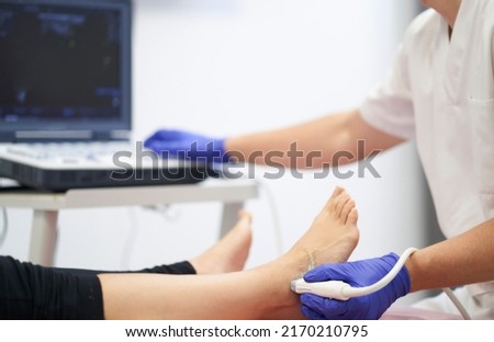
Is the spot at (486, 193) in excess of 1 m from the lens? Yes.
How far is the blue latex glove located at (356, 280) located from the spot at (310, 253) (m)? ~0.17 m.
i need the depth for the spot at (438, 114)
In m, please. ~2.06 m.
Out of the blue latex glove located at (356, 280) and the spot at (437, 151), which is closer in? The blue latex glove located at (356, 280).
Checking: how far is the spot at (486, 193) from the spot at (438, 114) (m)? ~0.21 m.
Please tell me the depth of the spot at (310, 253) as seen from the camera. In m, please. ~1.87 m.
